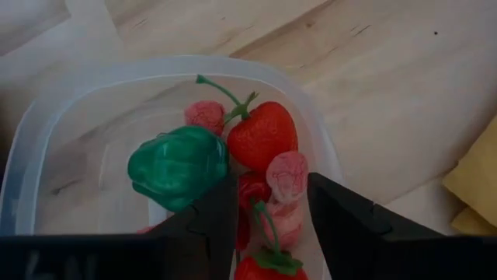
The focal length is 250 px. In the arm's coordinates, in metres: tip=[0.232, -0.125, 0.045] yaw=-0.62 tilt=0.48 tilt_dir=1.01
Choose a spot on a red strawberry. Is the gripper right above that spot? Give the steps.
Red strawberry: at (261, 135)
Where the gripper would land: (272, 185)
Gap right in the image ≈ -0.005 m
Gap up in the image ≈ 0.024 m
Image right, in the arm's axes = (cos(yaw), sin(yaw)) = (cos(-0.62), sin(-0.62)) = (0.814, -0.581)
Image up, in the arm's axes = (-sin(yaw), cos(yaw)) = (0.581, 0.814)
Move = gap right × image right + gap up × image up = -0.005 × (0.814, -0.581) + 0.024 × (0.581, 0.814) = (0.010, 0.022) m
New position = tip + move = (0.232, -0.125) + (0.010, 0.022) = (0.242, -0.103) m
Distance to move = √(0.010² + 0.022²) = 0.024 m
Lined up (within 0.02 m)? 0.024 ≥ 0.02, so no
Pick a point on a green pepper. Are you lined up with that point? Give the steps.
Green pepper: at (178, 165)
Where the gripper would land: (272, 185)
Gap right in the image ≈ -0.045 m
Gap up in the image ≈ 0.010 m
Image right, in the arm's axes = (cos(yaw), sin(yaw)) = (cos(-0.62), sin(-0.62)) = (0.814, -0.581)
Image up, in the arm's axes = (-sin(yaw), cos(yaw)) = (0.581, 0.814)
Move = gap right × image right + gap up × image up = -0.045 × (0.814, -0.581) + 0.010 × (0.581, 0.814) = (-0.031, 0.034) m
New position = tip + move = (0.232, -0.125) + (-0.031, 0.034) = (0.201, -0.091) m
Distance to move = √((-0.031)² + 0.034²) = 0.046 m
Lined up (within 0.02 m)? 0.046 ≥ 0.02, so no
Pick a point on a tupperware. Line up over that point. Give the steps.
Tupperware: at (46, 133)
Where the gripper would land: (272, 185)
Gap right in the image ≈ -0.165 m
Gap up in the image ≈ 0.036 m
Image right, in the arm's axes = (cos(yaw), sin(yaw)) = (cos(-0.62), sin(-0.62)) = (0.814, -0.581)
Image up, in the arm's axes = (-sin(yaw), cos(yaw)) = (0.581, 0.814)
Move = gap right × image right + gap up × image up = -0.165 × (0.814, -0.581) + 0.036 × (0.581, 0.814) = (-0.113, 0.125) m
New position = tip + move = (0.232, -0.125) + (-0.113, 0.125) = (0.119, 0.000) m
Distance to move = √((-0.113)² + 0.125²) = 0.169 m
Lined up before the move (within 0.02 m)? 0.169 ≥ 0.02, so no
